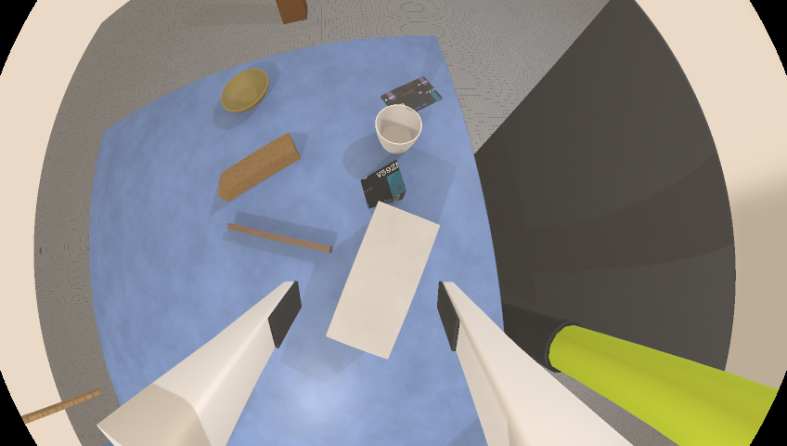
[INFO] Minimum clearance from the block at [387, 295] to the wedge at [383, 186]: 0.5 inches
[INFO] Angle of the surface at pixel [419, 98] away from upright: 90°
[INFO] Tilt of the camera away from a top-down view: 9°
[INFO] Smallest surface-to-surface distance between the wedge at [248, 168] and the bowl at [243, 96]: 2.7 inches
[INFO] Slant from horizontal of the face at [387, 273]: 0°
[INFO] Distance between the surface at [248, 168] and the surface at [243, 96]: 6.0 inches
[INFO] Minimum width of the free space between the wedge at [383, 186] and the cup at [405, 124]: 0.8 inches
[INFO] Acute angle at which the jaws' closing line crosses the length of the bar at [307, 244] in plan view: 11°
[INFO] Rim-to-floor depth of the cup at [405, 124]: 1.7 inches
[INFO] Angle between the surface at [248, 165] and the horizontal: 33°
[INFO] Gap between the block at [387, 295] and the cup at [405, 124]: 3.3 inches
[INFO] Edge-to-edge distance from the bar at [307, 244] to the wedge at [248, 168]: 1.5 inches
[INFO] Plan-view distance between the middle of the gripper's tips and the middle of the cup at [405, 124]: 7.5 inches
